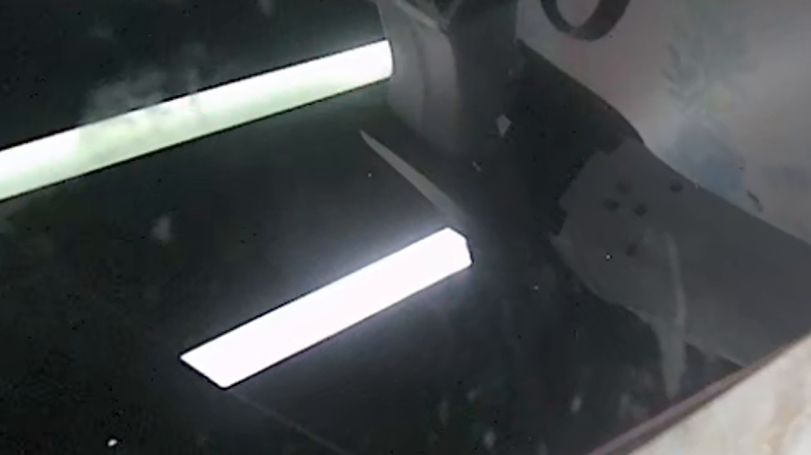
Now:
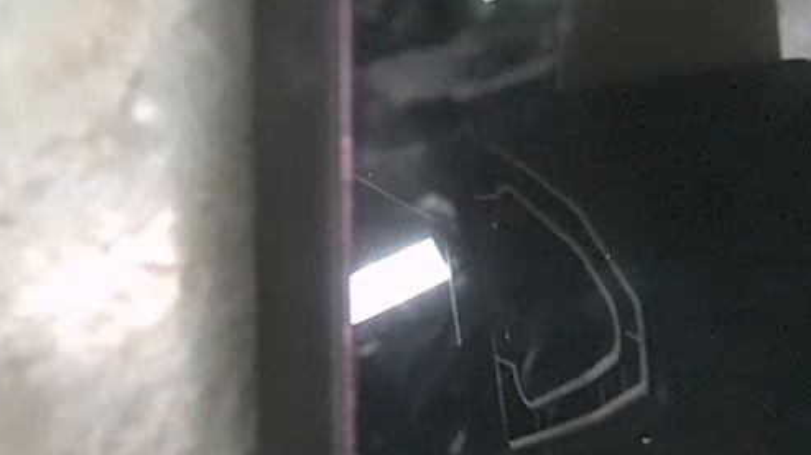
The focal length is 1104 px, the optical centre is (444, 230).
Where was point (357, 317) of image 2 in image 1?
moved
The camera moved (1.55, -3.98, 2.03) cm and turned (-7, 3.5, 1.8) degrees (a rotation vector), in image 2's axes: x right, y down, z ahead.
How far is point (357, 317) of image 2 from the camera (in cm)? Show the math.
Match in image 1: it moved, so can't triangulate
Depth by eye ≈ 8.2 cm
